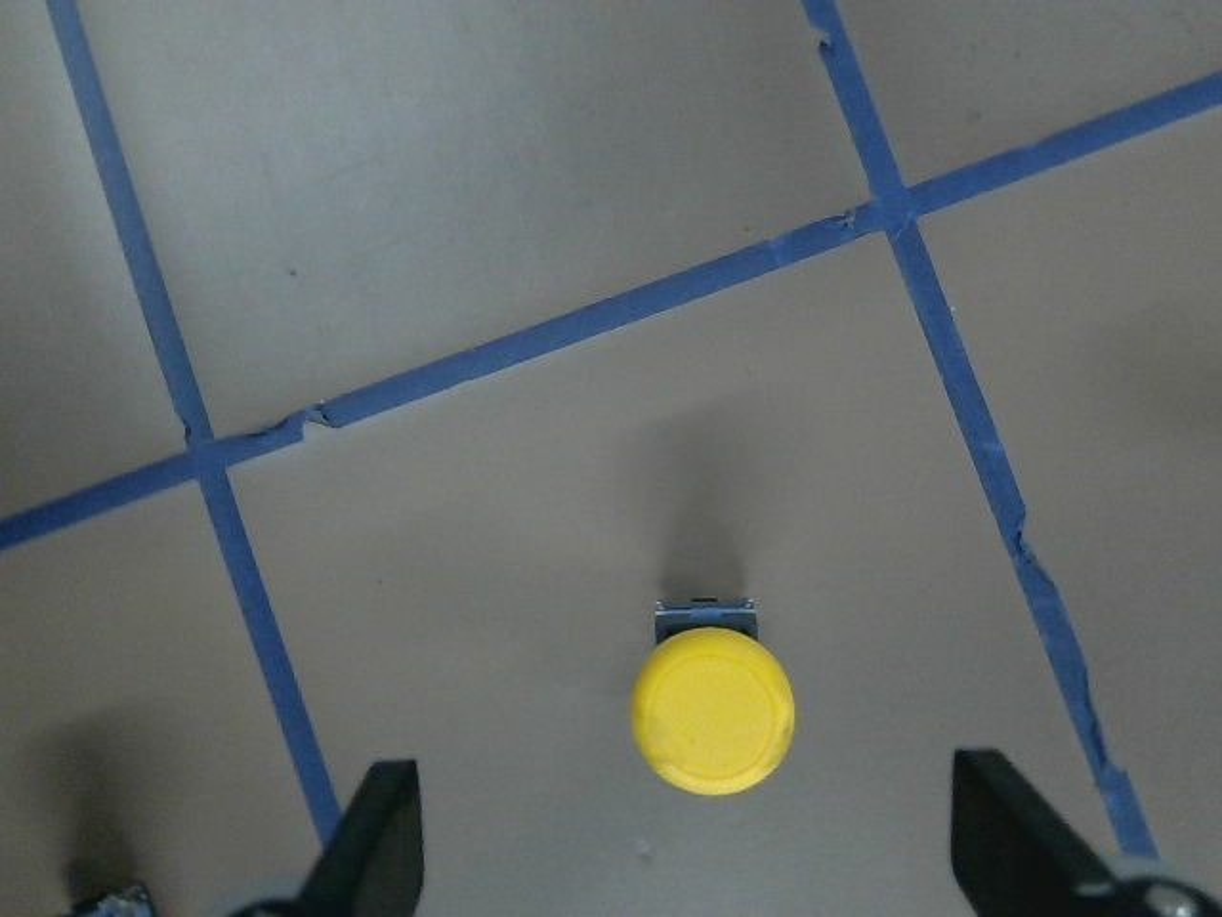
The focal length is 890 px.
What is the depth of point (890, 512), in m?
0.281
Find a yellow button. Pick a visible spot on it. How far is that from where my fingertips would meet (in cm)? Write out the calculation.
Where the fingertips would meet: at (680, 778), depth ≈ 16.0 cm
Yellow button: at (711, 698), depth ≈ 22.9 cm
Forward = object depth − fingertip depth = 22.9 − 16.0 = 6.9 cm
Right of the fingertips ≈ 1.3 cm
Down from the fingertips ≈ 0.4 cm
Straight-line distance = √(forward² + right² + down²) = √(6.9² + 1.3² + 0.4²) = 7.0 cm
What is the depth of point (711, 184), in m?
0.290
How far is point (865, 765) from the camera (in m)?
0.280
